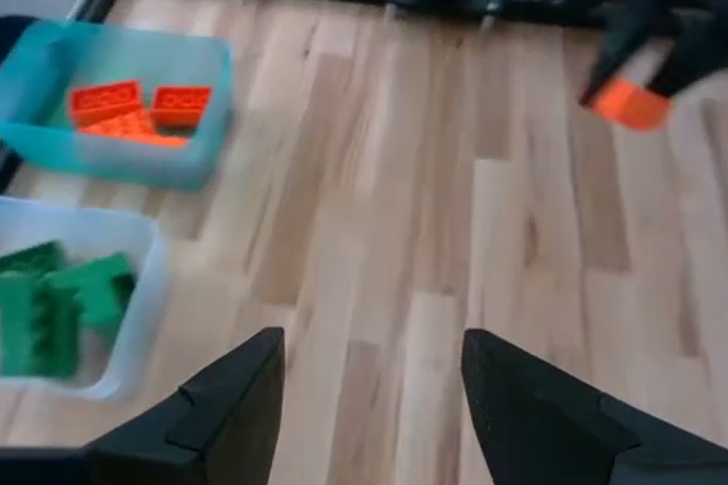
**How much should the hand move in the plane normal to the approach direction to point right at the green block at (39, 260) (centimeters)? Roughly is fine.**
Left: 24 cm, then down: 7 cm

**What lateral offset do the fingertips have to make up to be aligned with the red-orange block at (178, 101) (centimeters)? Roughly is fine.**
Left: 16 cm

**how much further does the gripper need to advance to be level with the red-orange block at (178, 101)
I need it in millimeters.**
381 mm

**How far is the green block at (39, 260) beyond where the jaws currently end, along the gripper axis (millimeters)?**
257 mm

